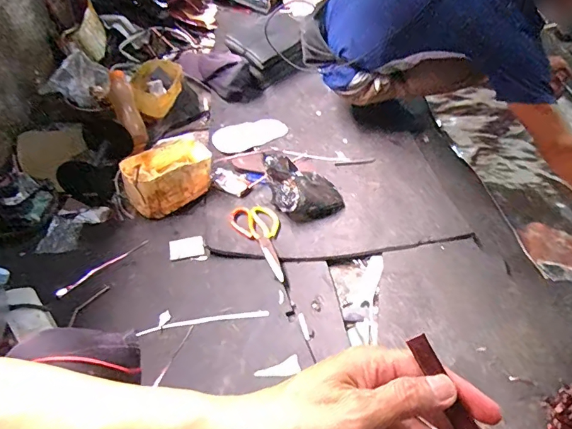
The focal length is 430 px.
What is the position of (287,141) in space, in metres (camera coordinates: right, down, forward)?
(0.005, -0.214, 1.264)

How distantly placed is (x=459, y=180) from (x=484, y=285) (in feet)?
1.10

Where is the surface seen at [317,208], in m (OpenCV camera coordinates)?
(0.073, -0.015, 1.009)

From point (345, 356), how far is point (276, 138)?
1038 millimetres

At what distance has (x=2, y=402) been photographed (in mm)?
282

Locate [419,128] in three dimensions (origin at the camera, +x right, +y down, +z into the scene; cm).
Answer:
(41.5, -26.7, 132.8)

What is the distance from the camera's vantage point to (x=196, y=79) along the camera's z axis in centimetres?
133.8

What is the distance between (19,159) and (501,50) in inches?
49.94

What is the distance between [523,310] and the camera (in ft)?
2.71

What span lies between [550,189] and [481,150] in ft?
0.75

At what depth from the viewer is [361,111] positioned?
1355 mm

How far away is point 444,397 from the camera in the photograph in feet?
0.83

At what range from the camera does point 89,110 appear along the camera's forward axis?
1189 mm

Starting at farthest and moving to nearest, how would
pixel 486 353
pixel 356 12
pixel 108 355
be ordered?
pixel 356 12
pixel 486 353
pixel 108 355

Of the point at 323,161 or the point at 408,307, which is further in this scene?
the point at 323,161

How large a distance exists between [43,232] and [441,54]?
1.01 metres

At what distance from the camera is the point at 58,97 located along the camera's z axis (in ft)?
3.84

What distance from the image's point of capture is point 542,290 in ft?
2.81

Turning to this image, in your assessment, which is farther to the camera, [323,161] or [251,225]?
[323,161]

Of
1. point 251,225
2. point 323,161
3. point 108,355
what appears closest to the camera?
point 108,355

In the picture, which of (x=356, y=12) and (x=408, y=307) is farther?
(x=356, y=12)

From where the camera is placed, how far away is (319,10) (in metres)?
1.18

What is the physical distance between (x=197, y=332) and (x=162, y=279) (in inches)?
5.87
